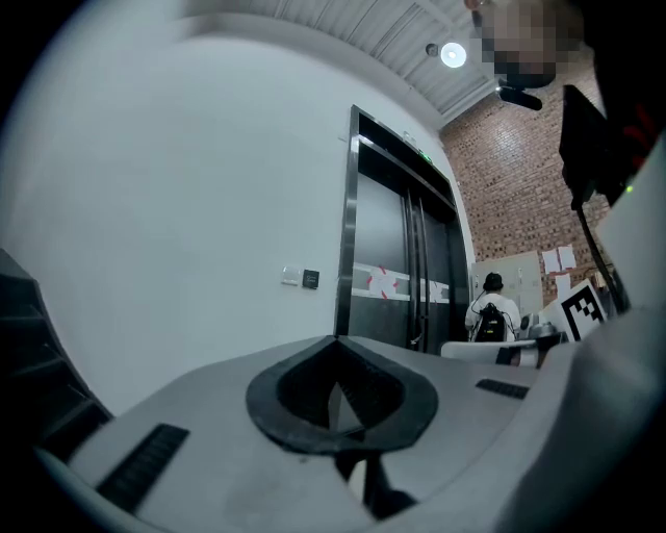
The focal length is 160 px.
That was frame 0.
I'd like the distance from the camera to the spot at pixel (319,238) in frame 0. About 33.8 inches
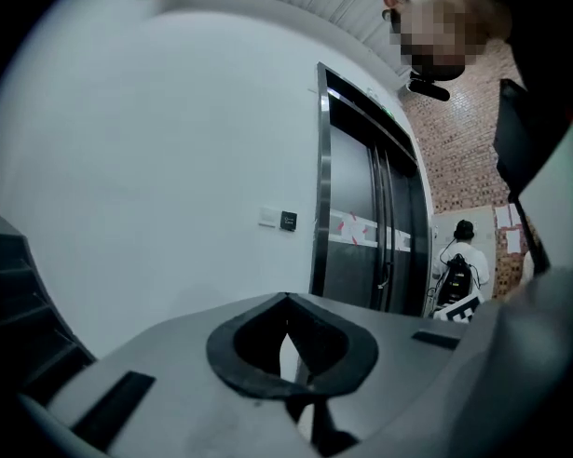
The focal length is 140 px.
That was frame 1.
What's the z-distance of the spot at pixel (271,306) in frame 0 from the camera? About 26.7 inches
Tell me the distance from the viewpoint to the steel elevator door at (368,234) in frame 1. About 47.1 inches
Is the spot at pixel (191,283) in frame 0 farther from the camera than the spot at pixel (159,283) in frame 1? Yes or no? Yes
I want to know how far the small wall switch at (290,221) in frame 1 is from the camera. About 27.7 inches
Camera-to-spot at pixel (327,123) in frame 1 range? About 34.1 inches
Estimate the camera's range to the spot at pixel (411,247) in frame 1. About 62.2 inches
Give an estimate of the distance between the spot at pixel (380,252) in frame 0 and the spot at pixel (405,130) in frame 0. About 85.2 inches
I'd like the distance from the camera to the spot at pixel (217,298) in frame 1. About 21.0 inches
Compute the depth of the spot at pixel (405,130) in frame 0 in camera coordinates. About 73.0 inches
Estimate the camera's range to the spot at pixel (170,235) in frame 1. About 19.1 inches
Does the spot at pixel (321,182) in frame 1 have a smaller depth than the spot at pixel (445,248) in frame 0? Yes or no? Yes
